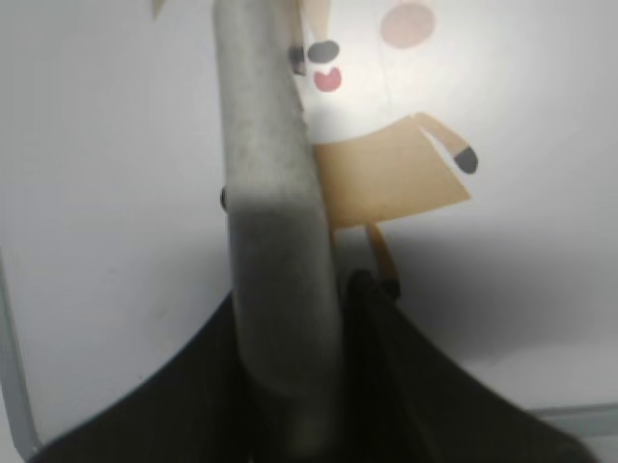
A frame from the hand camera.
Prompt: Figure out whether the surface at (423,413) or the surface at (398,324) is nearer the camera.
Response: surface at (423,413)

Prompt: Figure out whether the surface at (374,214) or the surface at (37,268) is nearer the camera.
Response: surface at (374,214)

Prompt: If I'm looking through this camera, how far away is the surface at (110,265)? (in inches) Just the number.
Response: 5.5

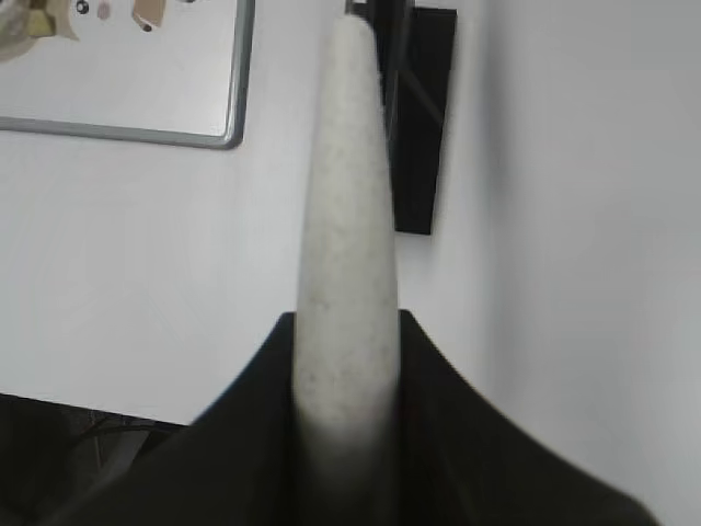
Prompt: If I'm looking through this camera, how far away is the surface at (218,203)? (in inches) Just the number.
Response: 15.8

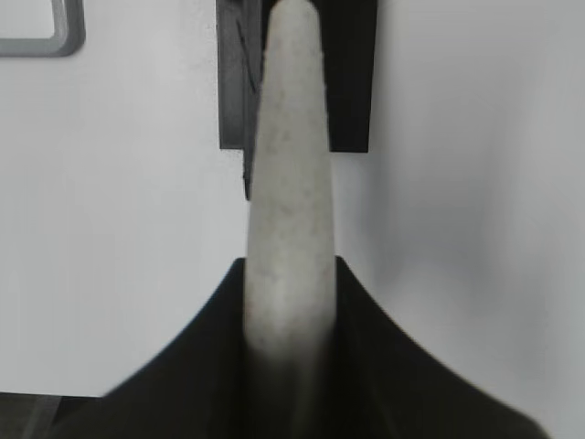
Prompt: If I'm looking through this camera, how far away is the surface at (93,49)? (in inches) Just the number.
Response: 9.0

